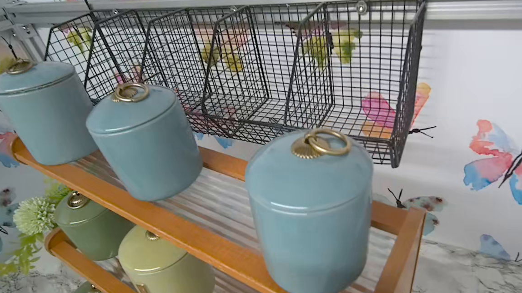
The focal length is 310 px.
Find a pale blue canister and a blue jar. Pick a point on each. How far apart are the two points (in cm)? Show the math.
Pale blue canister: at (138, 124), depth ≈ 24.3 cm
Blue jar: at (311, 171), depth ≈ 15.9 cm
Offset across the image ≈ 14.2 cm
Depth offset = 24.3 − 15.9 = 8.4 cm
Total distance = √(offset across the image² + depth offset²) = √(14.2² + 8.4²) = 16.5 cm
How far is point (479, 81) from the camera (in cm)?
39.1
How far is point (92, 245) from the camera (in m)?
0.401
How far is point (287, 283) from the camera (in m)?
0.190
